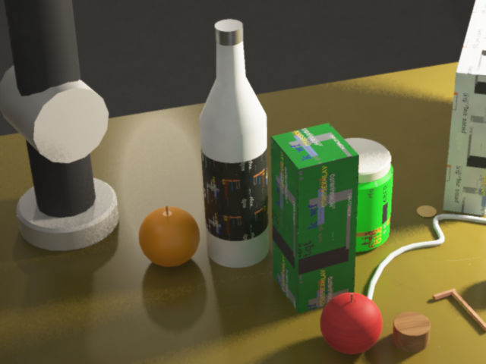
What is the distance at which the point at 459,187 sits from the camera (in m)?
1.312

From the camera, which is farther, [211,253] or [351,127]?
[351,127]

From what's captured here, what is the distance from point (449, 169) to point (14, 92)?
0.540 metres

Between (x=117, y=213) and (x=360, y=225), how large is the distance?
0.312 metres

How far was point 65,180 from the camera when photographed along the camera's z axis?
126.1 centimetres

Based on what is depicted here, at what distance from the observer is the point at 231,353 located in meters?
1.130

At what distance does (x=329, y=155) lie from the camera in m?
1.091

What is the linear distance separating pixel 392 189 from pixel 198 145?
0.291 m

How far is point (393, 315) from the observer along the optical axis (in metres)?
1.172

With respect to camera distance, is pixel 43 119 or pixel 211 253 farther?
pixel 211 253

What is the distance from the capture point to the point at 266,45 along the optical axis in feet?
10.907

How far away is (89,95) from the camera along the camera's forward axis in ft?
3.949

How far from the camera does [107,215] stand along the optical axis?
1296 mm

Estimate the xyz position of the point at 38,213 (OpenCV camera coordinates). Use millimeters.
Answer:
(-255, 39, 1299)

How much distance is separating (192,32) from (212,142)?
2309 mm

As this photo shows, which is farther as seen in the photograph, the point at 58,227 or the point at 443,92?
the point at 443,92

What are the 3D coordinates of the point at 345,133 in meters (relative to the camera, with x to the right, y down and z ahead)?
(0.147, -0.071, 1.504)
